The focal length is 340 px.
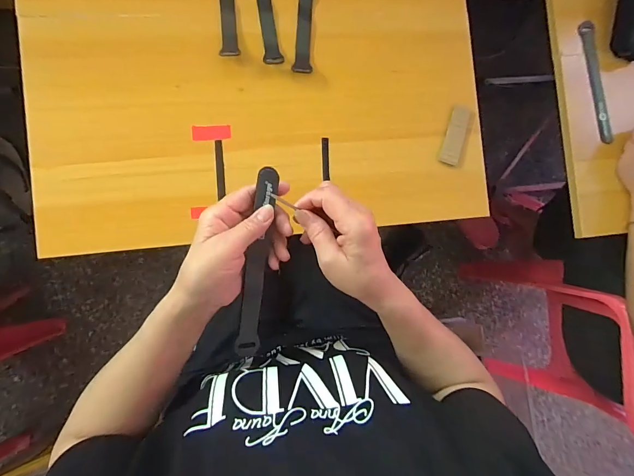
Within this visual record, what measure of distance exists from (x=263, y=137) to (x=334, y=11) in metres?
0.20

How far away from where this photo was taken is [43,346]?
3.143 feet

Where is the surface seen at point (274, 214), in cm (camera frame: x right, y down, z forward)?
(-4.2, -2.3, 34.2)

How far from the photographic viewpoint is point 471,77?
19.68 inches

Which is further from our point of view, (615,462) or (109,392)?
(615,462)

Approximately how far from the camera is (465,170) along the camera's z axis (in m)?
0.49

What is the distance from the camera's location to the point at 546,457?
1.19 m

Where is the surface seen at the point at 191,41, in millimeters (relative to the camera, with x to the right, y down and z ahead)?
(-162, -253, 445)

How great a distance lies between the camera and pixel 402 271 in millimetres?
1055

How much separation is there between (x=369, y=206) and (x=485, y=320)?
2.817ft

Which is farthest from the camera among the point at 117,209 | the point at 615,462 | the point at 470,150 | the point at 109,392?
the point at 615,462

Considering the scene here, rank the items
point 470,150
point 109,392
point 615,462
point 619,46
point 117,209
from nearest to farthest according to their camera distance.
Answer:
point 109,392 → point 117,209 → point 470,150 → point 619,46 → point 615,462

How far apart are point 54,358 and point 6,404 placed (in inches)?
6.97

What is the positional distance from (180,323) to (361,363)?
0.18m

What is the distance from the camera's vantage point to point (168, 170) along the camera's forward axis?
0.45m

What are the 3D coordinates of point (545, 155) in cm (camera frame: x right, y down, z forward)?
(72.4, -26.2, 109.3)

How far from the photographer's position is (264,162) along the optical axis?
0.46 m

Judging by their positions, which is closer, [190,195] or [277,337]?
[190,195]

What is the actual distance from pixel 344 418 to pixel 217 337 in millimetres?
256

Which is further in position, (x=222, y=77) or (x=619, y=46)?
(x=619, y=46)

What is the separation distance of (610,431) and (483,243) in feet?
2.66

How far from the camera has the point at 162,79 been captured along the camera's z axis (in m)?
0.44

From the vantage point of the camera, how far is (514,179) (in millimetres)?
1227
